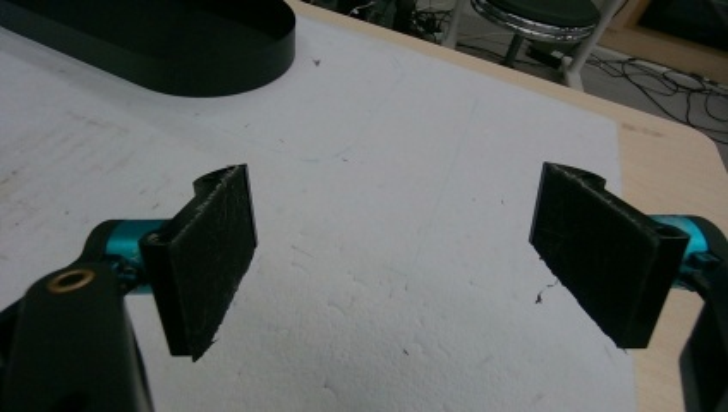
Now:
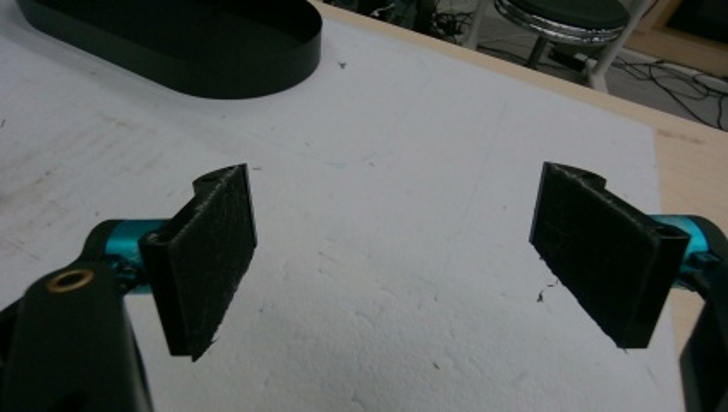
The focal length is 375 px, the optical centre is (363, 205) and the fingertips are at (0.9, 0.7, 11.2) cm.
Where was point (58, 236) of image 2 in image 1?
[26, 235]
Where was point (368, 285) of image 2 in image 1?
[340, 277]
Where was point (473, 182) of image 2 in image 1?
[444, 177]
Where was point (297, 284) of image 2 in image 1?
[271, 277]
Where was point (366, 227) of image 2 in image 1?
[339, 221]
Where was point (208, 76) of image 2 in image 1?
[181, 74]
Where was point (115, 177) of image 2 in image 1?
[86, 176]
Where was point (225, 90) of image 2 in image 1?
[200, 87]
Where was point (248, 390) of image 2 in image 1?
[221, 380]
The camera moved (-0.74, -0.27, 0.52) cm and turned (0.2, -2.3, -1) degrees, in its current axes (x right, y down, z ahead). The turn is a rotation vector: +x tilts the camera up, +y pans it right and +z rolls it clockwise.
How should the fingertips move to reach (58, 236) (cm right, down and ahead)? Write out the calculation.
In image 1: (26, 235)
Lens distortion: small
Corrected for the turn = (26, 235) rotated by (-0.2, 2.3, 1) degrees = (52, 230)
Parallax in x = 52 − 58 = -6 px, too small to triangulate
Depth ≈ 19.4 cm
Right of the camera ≈ -16.0 cm
Down from the camera ≈ 1.6 cm
From the fingertips = (right, down, depth) − fingertips = (-16.0, 1.6, 19.4) − (0.9, 0.7, 11.2) = (-16.9, 0.9, 8.2) cm
Between the fingers? no
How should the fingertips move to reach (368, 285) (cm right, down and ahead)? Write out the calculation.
In image 1: (340, 277)
Lens distortion: small
Corrected for the turn = (340, 277) rotated by (-0.2, 2.3, 1) degrees = (354, 278)
Parallax in x = 354 − 368 = -14 px
Pixels from centre = 354 − 363 = -9 px
Depth = (focal length × move right − pixels from centre × move ahead) ÷ parallax = (375 × (-0.74) − (-9) × 0.52) ÷ (-14) = (-277.5 − (-4.68)) ÷ (-14) = -272.82 ÷ (-14) = 19.5 cm
Right of the camera = (x − centre x) × depth ÷ focal length = (368 − 363) × 19.5 ÷ 375 = 0.3 cm
Down from the camera = (y − centre y) × depth ÷ focal length = (285 − 205) × 19.5 ÷ 375 = 4.2 cm
From the fingertips = (right, down, depth) − fingertips = (0.3, 4.2, 19.5) − (0.9, 0.7, 11.2) = (-0.6, 3.5, 8.3) cm
Between the fingers? no
